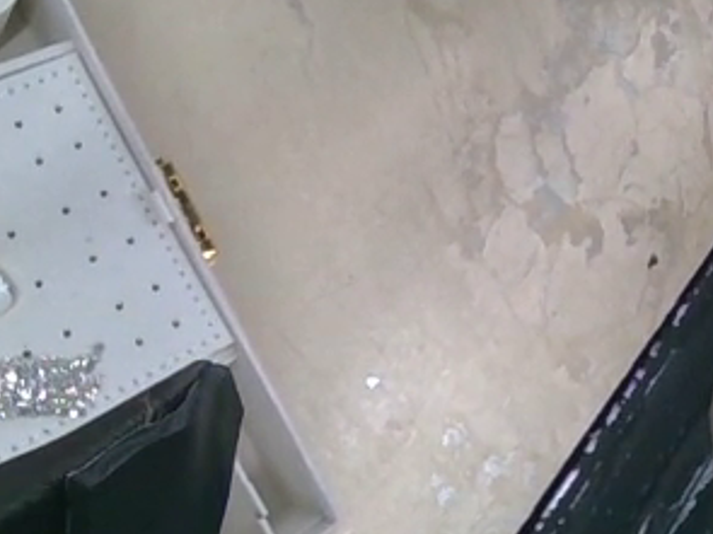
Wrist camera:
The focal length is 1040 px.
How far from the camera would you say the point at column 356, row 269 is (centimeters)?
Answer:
44.9
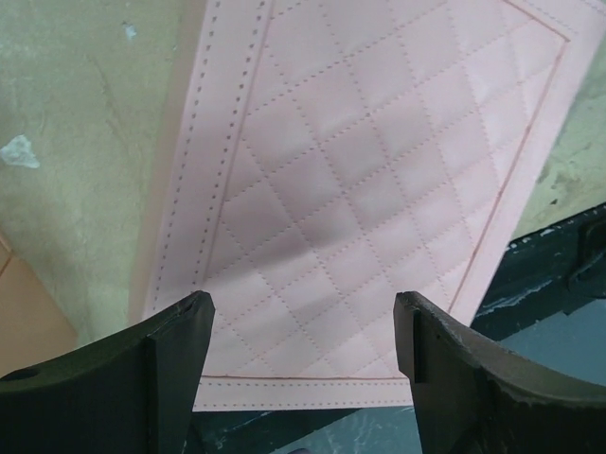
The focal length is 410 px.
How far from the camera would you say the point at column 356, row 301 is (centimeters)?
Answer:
19.7
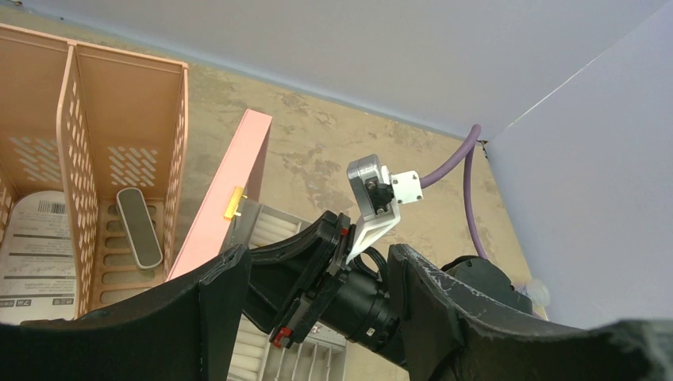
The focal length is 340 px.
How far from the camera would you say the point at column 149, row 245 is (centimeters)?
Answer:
42.1
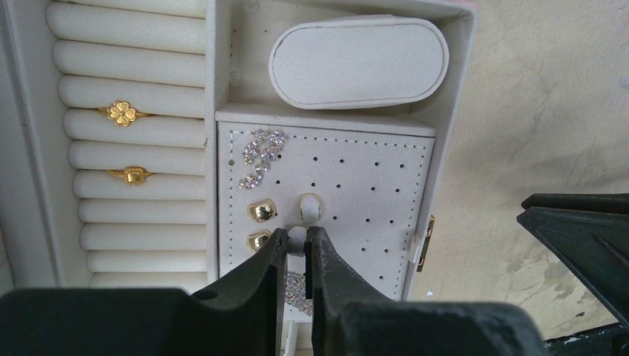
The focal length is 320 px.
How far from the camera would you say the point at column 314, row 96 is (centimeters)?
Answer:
12.5
